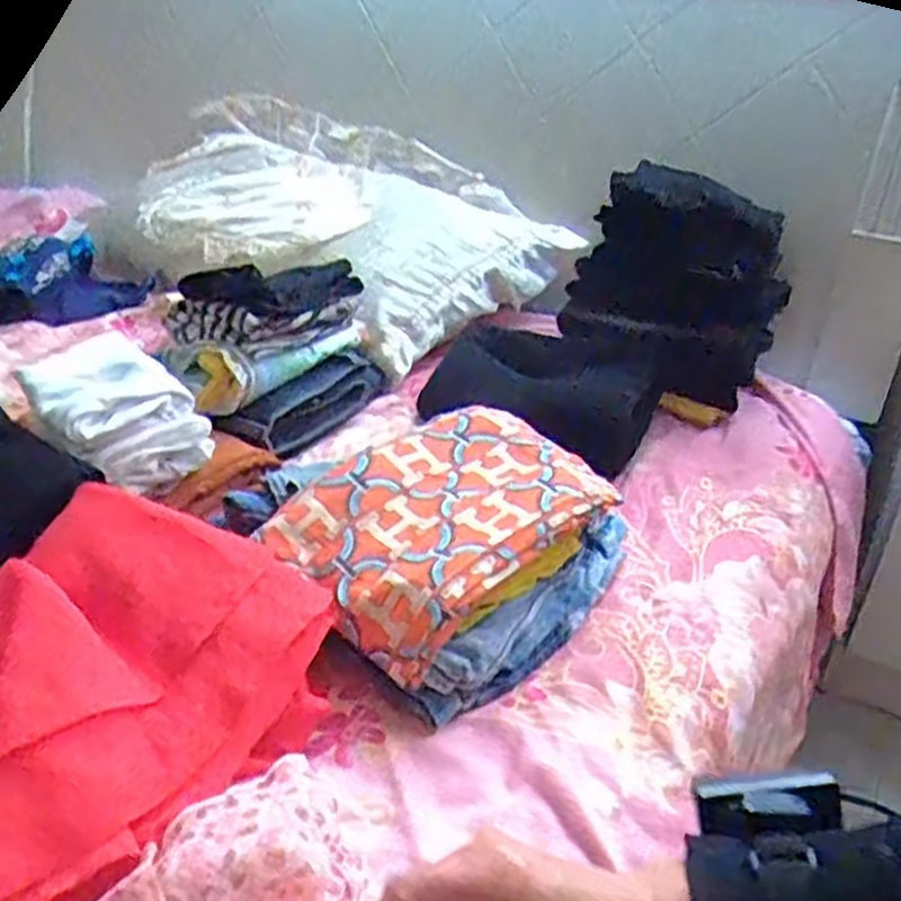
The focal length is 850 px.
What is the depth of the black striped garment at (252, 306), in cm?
86.9
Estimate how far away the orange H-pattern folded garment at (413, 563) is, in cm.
69.1
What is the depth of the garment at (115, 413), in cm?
73.3
